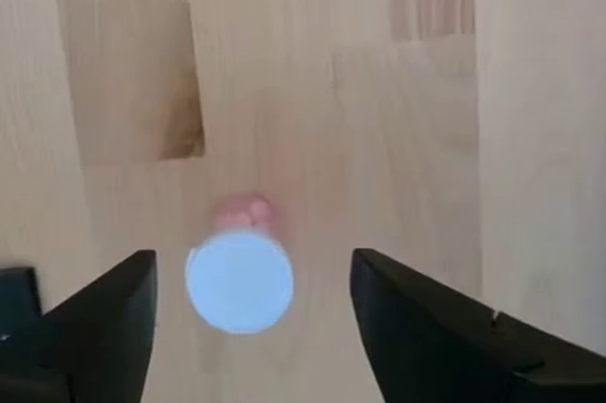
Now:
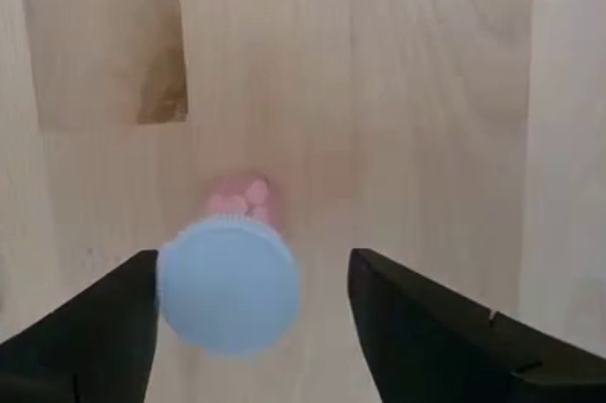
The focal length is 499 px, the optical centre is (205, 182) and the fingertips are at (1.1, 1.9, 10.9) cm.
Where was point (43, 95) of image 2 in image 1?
[83, 137]
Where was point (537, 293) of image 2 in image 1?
[500, 285]
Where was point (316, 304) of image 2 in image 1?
[313, 300]
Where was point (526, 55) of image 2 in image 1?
[475, 94]
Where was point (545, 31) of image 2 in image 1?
[488, 75]
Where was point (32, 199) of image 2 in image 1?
[76, 224]
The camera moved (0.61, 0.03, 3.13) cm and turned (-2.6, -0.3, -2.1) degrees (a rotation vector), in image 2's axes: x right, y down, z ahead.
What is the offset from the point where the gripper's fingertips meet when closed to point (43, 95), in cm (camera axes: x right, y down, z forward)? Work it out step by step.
In image 1: (83, 137)
Lens distortion: small
Without the rotation = (83, 137) rotated by (2.6, 0.3, 2.1) degrees = (87, 110)
Shift in x = 87 - 43 = 44 px
Pixels from centre = 87 - 205 = -118 px
Depth = (focal length × move right - pixels from centre × move ahead) / shift = (499 × 0.61 - (-118) × 3.13) / 44 = (304.39 - (-369.34)) / 44 = 673.73 / 44 = 15.3 cm
Right of the camera = (x - centre x) × depth / focal length = (43 - 205) × 15.3 / 499 = -5.0 cm
Down from the camera = (y - centre y) × depth / focal length = (95 - 182) × 15.3 / 499 = -2.7 cm
From the fingertips = (right, down, depth) - fingertips = (-5.0, -2.7, 15.3) - (1.1, 1.9, 10.9) = (-6.1, -4.6, 4.4) cm
Would the fingertips close on that exact spot? no
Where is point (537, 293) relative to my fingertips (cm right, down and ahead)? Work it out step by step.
In image 1: (500, 285)
Lens distortion: small
Without the rotation = (500, 285) rotated by (2.6, 0.3, 2.1) degrees = (497, 273)
Shift in x = 497 - 537 = -40 px
Pixels from centre = 497 - 205 = 292 px
Depth = (focal length × move right - pixels from centre × move ahead) / shift = (499 × 0.61 - 292 × 3.13) / (-40) = (304.39 - 913.96) / (-40) = -609.57 / (-40) = 15.2 cm
Right of the camera = (x - centre x) × depth / focal length = (537 - 205) × 15.2 / 499 = 10.1 cm
Down from the camera = (y - centre y) × depth / focal length = (293 - 182) × 15.2 / 499 = 3.4 cm
From the fingertips = (right, down, depth) - fingertips = (10.1, 3.4, 15.2) - (1.1, 1.9, 10.9) = (9.0, 1.5, 4.3) cm
Would the fingertips close on that exact spot? no
